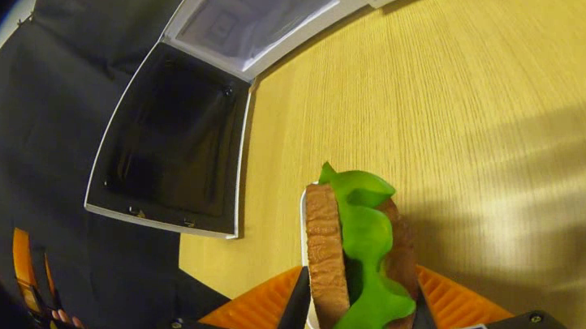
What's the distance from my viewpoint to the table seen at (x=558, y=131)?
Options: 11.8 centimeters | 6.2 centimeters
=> 11.8 centimeters
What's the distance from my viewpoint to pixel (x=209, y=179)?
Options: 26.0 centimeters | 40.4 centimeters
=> 40.4 centimeters
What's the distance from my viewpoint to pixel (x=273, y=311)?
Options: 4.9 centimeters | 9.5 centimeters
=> 9.5 centimeters
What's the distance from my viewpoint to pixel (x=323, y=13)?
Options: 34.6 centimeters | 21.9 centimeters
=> 34.6 centimeters
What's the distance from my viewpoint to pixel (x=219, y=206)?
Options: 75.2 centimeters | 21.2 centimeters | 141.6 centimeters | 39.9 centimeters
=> 39.9 centimeters
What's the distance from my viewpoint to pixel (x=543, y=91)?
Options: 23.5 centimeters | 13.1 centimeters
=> 13.1 centimeters
